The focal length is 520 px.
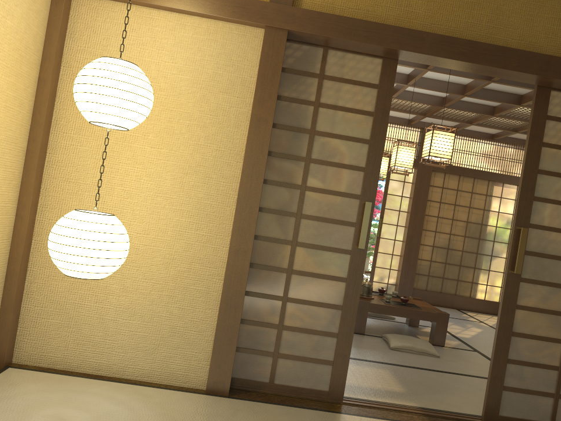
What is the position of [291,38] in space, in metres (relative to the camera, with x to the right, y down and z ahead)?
(0.07, -1.08, 3.25)

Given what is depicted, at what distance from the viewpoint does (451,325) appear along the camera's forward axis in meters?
6.88

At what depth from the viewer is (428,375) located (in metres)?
4.25

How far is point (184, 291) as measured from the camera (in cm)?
314

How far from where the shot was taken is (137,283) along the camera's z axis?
313 cm

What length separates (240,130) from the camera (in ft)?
10.3

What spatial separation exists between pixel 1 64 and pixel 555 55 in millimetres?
3201

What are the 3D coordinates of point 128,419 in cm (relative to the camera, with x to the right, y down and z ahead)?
(-75, 103, 256)

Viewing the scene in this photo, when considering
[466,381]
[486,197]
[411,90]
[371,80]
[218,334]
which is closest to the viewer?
[218,334]

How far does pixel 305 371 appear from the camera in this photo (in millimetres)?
3314

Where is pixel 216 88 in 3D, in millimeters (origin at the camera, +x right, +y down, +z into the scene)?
(-391, -738, 3145)

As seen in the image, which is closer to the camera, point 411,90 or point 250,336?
point 250,336

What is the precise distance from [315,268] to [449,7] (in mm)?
1843

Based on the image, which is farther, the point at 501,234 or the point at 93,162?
the point at 501,234

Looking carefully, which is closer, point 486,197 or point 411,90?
point 411,90

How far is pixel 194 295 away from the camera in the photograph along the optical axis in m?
3.15

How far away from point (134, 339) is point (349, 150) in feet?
5.82

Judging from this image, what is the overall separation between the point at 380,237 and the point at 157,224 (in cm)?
610

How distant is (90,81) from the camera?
7.48 feet

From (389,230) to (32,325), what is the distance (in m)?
6.54

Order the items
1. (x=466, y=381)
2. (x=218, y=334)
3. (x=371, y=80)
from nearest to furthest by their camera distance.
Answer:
(x=218, y=334) → (x=371, y=80) → (x=466, y=381)

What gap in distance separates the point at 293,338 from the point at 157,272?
37.5 inches

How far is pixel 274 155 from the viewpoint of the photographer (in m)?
3.29
